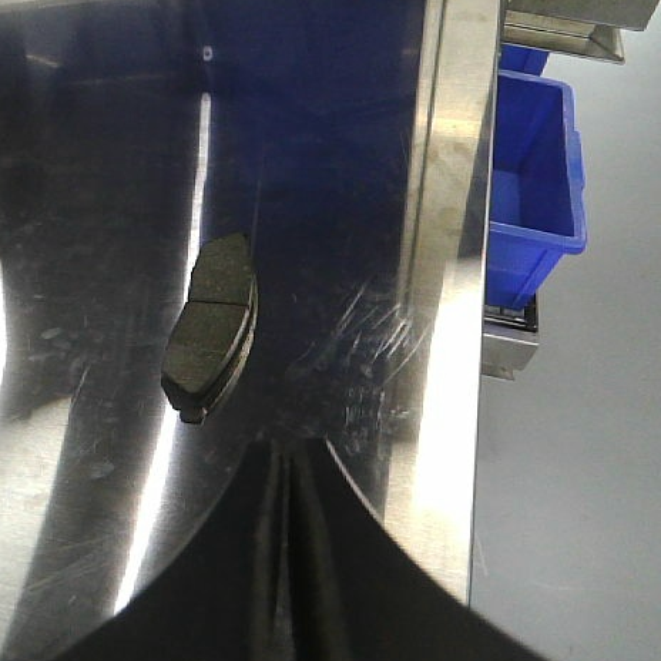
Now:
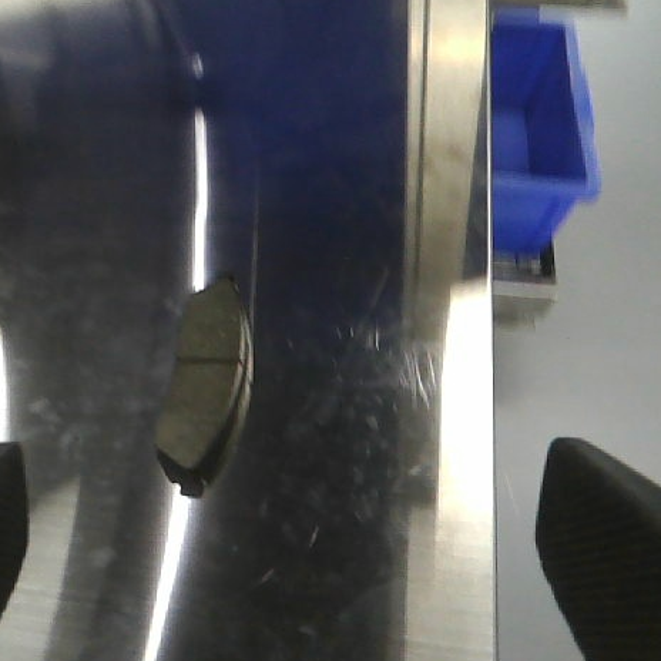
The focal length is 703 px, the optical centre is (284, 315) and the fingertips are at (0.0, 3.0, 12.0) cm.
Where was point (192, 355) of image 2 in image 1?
[203, 297]
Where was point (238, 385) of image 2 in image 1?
[244, 327]
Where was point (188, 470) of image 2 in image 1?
[192, 397]
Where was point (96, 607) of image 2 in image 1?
[90, 513]
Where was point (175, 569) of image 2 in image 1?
[170, 483]
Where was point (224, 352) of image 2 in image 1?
[234, 296]
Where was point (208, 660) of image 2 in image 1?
[195, 561]
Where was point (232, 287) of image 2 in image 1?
[245, 242]
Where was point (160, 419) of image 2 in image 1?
[168, 350]
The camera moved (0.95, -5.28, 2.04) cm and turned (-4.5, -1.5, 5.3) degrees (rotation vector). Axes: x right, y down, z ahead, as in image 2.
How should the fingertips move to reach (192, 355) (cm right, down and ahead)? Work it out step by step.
Same point in image 1: (203, 297)
Lens distortion: small
With the camera's turn undone = (203, 297) rotated by (4.5, 1.5, -5.3) degrees = (217, 248)
Parallax in y = 248 − 355 = -107 px
Pixels from centre = 248 − 315 = -67 px
Depth = (focal length × move down − pixels from centre × move ahead) / parallax = (703 × (-5.28) − (-67) × 2.04) / (-107) = (-3711.84 − (-136.68)) / (-107) = -3575.16 / (-107) = 33.4 cm
Right of the camera = (x − centre x) × depth / focal length = (192 − 284) × 33.4 / 703 = -4.4 cm
Down from the camera = (y − centre y) × depth / focal length = (355 − 315) × 33.4 / 703 = 1.9 cm
Offset = (right, down, depth) − fingertips = (-4.4, 1.9, 33.4) − (0.0, 3.0, 12.0) = (-4.4, -1.1, 21.4) cm
Would the fingertips close on that exact spot? no
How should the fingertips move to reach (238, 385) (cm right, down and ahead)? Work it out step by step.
Same point in image 1: (244, 327)
Lens distortion: small
With the camera's turn undone = (244, 327) rotated by (4.5, 1.5, -5.3) degrees = (261, 275)
Parallax in y = 275 − 385 = -110 px
Pixels from centre = 275 − 315 = -40 px
Depth = (focal length × move down − pixels from centre × move ahead) / parallax = (703 × (-5.28) − (-40) × 2.04) / (-110) = (-3711.84 − (-81.6)) / (-110) = -3630.24 / (-110) = 33.0 cm
Right of the camera = (x − centre x) × depth / focal length = (238 − 284) × 33.0 / 703 = -2.2 cm
Down from the camera = (y − centre y) × depth / focal length = (385 − 315) × 33.0 / 703 = 3.3 cm
Offset = (right, down, depth) − fingertips = (-2.2, 3.3, 33.0) − (0.0, 3.0, 12.0) = (-2.2, 0.3, 21.0) cm
Would the fingertips close on that exact spot? no
